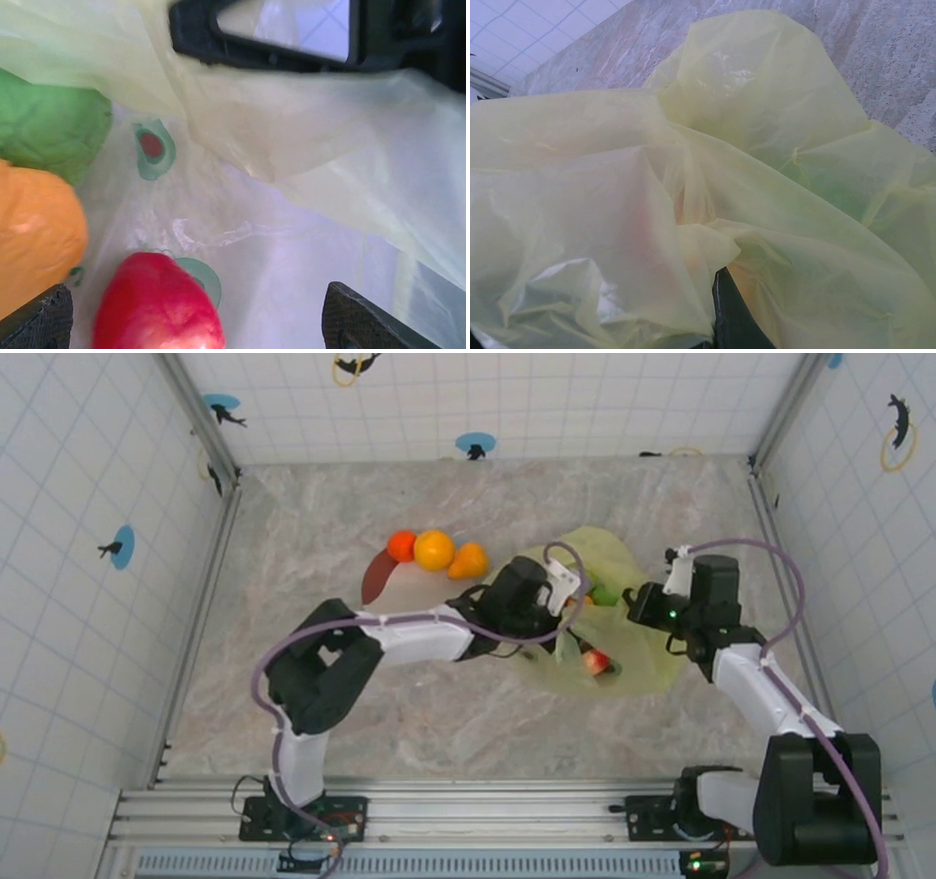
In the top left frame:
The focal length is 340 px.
**Question:** How far the fingers are from the green fruit seen at (33,122)? Answer in inches. Round it. Just the number.
**Answer:** 4

**Question:** How far the fingers are from the red apple seen at (156,329)? Answer in inches. Round it. Just the number.
**Answer:** 2

